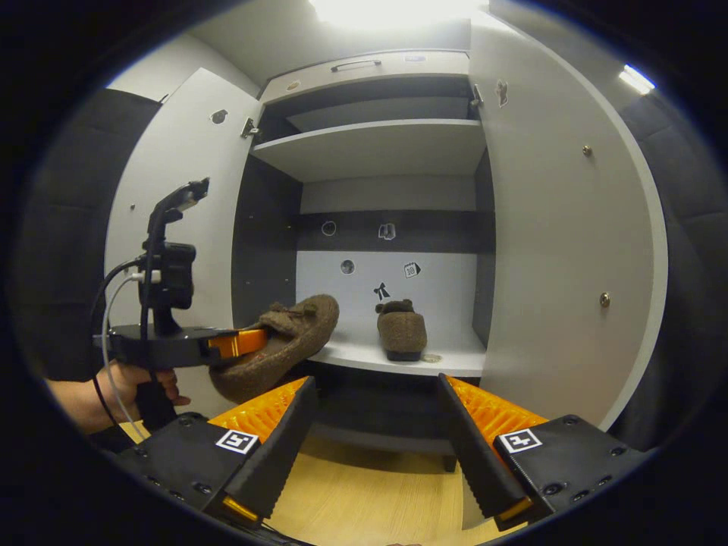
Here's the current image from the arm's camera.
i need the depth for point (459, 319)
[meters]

About 0.565m

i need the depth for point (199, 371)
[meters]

About 0.323m

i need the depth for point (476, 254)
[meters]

About 0.551m

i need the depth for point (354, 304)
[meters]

About 0.646m

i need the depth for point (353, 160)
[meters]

About 0.516m

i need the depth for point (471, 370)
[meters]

About 0.291m

